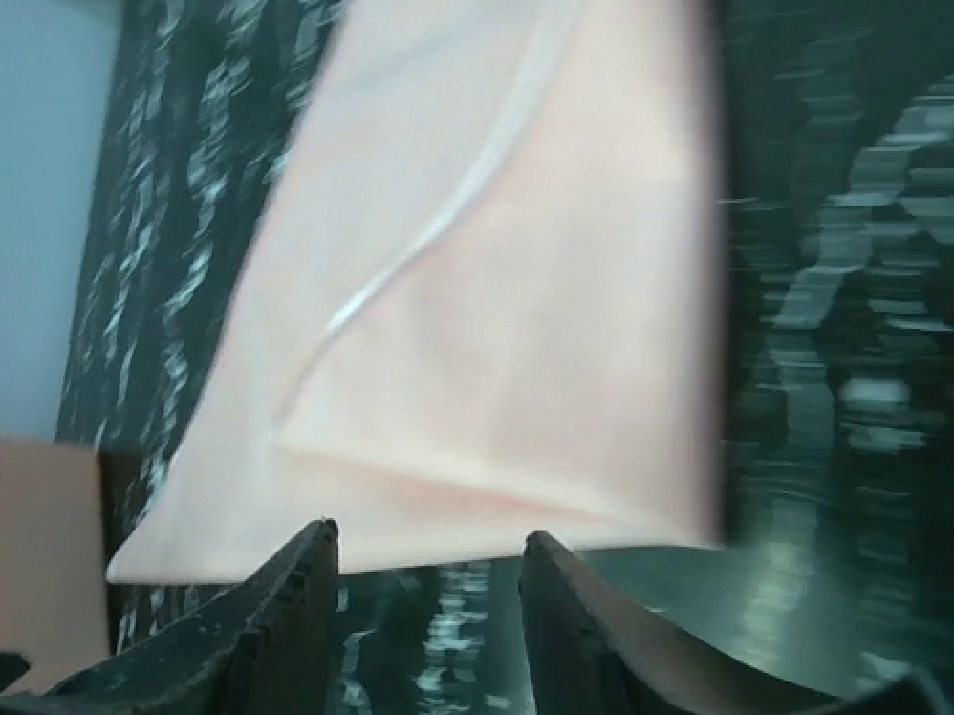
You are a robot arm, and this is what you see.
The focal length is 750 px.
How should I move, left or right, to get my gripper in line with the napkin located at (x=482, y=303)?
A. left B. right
B. right
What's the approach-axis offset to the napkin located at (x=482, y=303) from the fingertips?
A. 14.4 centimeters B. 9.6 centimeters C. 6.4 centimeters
A. 14.4 centimeters
